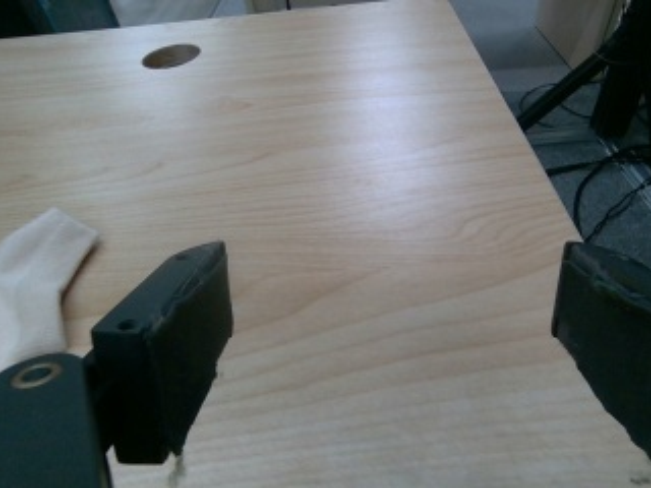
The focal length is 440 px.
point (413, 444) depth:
14.0 centimetres
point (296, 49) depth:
37.2 centimetres
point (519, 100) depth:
140.1 centimetres
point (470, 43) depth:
34.6 centimetres
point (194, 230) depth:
22.6 centimetres
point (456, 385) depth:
15.2 centimetres
